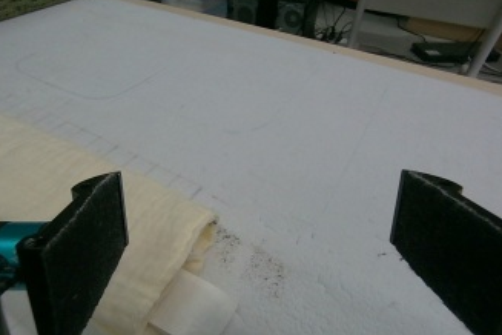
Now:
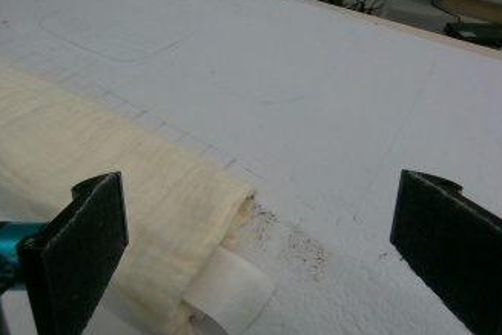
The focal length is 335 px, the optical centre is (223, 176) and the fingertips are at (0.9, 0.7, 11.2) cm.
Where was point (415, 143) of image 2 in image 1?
[369, 163]
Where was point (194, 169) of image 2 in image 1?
[160, 200]
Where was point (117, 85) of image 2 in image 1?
[91, 122]
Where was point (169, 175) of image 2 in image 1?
[137, 207]
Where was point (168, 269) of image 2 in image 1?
[133, 295]
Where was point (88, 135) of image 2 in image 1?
[61, 173]
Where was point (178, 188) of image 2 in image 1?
[145, 218]
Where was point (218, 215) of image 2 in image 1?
[180, 242]
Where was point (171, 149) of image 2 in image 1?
[139, 182]
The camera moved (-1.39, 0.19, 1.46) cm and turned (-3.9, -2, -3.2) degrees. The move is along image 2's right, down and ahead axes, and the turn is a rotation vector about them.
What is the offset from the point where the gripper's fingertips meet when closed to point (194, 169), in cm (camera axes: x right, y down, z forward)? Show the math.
Same point in image 1: (160, 200)
Lens distortion: small
With the camera's turn undone = (160, 200) rotated by (3.9, 2, 3.2) degrees = (172, 174)
Shift in x = 172 - 194 = -22 px
Pixels from centre = 172 - 223 = -51 px
Depth = (focal length * move right - pixels from centre * move ahead) / shift = (335 * (-1.39) - (-51) * 1.46) / (-22) = (-465.65 - (-74.46)) / (-22) = -391.19 / (-22) = 17.8 cm
Right of the camera = (x - centre x) * depth / focal length = (194 - 223) * 17.8 / 335 = -1.5 cm
Down from the camera = (y - centre y) * depth / focal length = (169 - 176) * 17.8 / 335 = -0.4 cm
From the fingertips = (right, down, depth) - fingertips = (-1.5, -0.4, 17.8) - (0.9, 0.7, 11.2) = (-2.4, -1.1, 6.6) cm
Between the fingers? no
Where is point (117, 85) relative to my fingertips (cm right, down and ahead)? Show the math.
Same point in image 1: (91, 122)
Lens distortion: small
With the camera's turn undone = (91, 122) rotated by (3.9, 2, 3.2) degrees = (106, 92)
Shift in x = 106 - 117 = -11 px
Pixels from centre = 106 - 223 = -117 px
Depth = (focal length * move right - pixels from centre * move ahead) / shift = (335 * (-1.39) - (-117) * 1.46) / (-11) = (-465.65 - (-170.82)) / (-11) = -294.83 / (-11) = 26.8 cm
Right of the camera = (x - centre x) * depth / focal length = (117 - 223) * 26.8 / 335 = -8.5 cm
Down from the camera = (y - centre y) * depth / focal length = (85 - 176) * 26.8 / 335 = -7.3 cm
From the fingertips = (right, down, depth) - fingertips = (-8.5, -7.3, 26.8) - (0.9, 0.7, 11.2) = (-9.4, -8.0, 15.6) cm
Between the fingers? no
